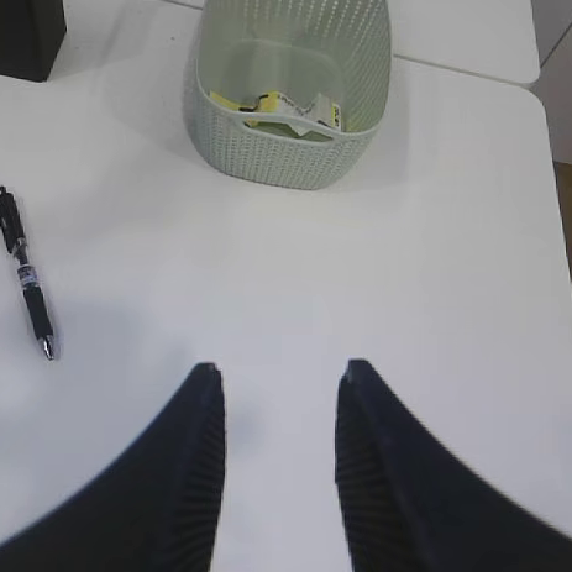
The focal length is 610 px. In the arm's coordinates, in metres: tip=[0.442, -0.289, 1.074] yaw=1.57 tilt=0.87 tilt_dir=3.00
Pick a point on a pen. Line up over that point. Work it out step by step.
Pen: pixel (5, 208)
Going straight down, the gripper lands at: (190, 486)
Error right in the picture ~ -0.145 m
Error up in the picture ~ 0.195 m
Picture right, in the arm's axes = (cos(yaw), sin(yaw)) = (cos(1.57), sin(1.57)) = (0.001, 1.000)
Picture up, in the arm's axes = (-sin(yaw), cos(yaw)) = (-1.000, 0.001)
Move = error right * picture right + error up * picture up = -0.145 * (0.001, 1.000) + 0.195 * (-1.000, 0.001) = (-0.195, -0.145) m
New position = tip + move = (0.442, -0.289) + (-0.195, -0.145) = (0.247, -0.434) m
Distance to move = sqrt((-0.195)**2 + (-0.145)**2) = 0.243 m
Lined up to begin with (within 0.02 m)? 0.243 >= 0.02, so no
